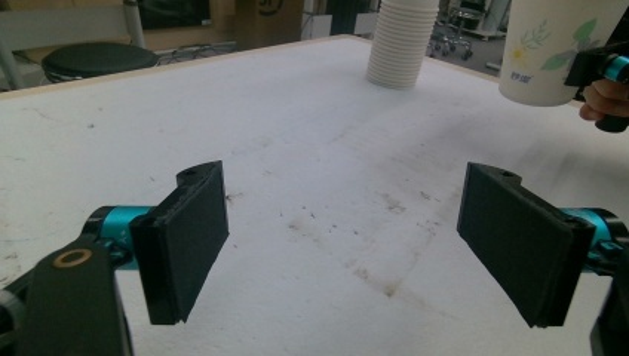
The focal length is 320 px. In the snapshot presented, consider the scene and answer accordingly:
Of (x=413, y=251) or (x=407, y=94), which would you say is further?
(x=407, y=94)

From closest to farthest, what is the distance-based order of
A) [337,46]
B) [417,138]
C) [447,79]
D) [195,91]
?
1. [417,138]
2. [195,91]
3. [447,79]
4. [337,46]

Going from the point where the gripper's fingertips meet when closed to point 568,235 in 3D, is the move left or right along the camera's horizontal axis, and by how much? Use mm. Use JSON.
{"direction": "right", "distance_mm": 41}

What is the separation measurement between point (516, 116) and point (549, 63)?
0.204 m

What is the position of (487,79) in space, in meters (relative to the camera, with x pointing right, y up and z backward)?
(0.287, 0.164, -0.532)

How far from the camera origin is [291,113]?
337 mm

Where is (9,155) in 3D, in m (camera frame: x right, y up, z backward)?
(-0.221, 0.016, -0.231)

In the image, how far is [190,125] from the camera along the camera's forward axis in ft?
0.967

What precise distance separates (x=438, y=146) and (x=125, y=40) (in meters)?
1.969

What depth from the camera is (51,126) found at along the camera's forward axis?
0.877 ft

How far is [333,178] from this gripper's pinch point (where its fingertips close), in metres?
0.139

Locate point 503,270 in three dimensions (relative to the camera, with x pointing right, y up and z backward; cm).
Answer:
(5.0, -2.5, -8.5)

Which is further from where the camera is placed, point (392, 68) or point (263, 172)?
point (392, 68)

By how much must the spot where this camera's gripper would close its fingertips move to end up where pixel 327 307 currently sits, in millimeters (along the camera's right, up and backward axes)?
(-3, -58, -48)

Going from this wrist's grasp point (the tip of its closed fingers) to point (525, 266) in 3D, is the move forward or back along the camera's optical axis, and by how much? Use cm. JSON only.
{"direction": "back", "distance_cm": 3.8}

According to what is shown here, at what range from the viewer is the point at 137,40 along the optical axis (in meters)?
1.725

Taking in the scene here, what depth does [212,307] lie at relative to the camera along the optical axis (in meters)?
0.155

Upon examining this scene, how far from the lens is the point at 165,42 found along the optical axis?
8.014ft

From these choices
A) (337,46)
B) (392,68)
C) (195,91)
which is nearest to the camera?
(195,91)

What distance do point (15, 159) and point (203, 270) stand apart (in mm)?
240

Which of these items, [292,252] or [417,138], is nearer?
[292,252]

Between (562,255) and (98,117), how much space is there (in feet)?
1.110

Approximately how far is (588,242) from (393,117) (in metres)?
0.309

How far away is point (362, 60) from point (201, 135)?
0.348 m

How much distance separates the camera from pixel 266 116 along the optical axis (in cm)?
32.7

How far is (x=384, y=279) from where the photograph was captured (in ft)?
0.588

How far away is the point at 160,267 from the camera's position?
2.48 inches
